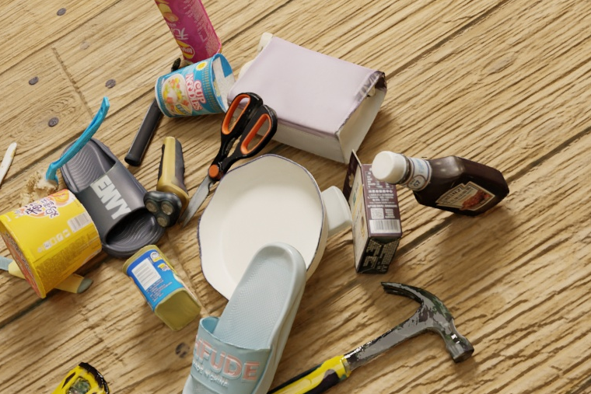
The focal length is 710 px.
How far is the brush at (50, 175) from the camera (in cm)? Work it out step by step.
Opposite edges: (110, 105), (20, 203)
Actual span parallel to the image plane ≈ 20.7 cm
Span in pixels = sqrt((110 - 20)^2 + (203 - 105)^2) = 133 px
Depth = focal length * actual span / span in pixels = 710 * 20.7 / 133 = 110.5 cm
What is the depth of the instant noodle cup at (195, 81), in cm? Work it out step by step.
Opposite edges: (155, 84), (233, 84)
Actual span parallel to the image plane ≈ 12.6 cm
Span in pixels = 233 - 155 = 78 px
Depth = focal length * actual span / span in pixels = 710 * 12.6 / 78 = 114.7 cm
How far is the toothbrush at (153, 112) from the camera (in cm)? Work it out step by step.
Opposite edges: (179, 58), (130, 166)
Actual span parallel to the image plane ≈ 19.8 cm
Span in pixels = sqrt((179 - 130)^2 + (166 - 58)^2) = 119 px
Depth = focal length * actual span / span in pixels = 710 * 19.8 / 119 = 118.1 cm
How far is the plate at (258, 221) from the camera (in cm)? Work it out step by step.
Opposite edges: (229, 171), (229, 297)
Actual span parallel to the image plane ≈ 17.0 cm
Span in pixels = 297 - 171 = 126 px
Depth = focal length * actual span / span in pixels = 710 * 17.0 / 126 = 95.8 cm
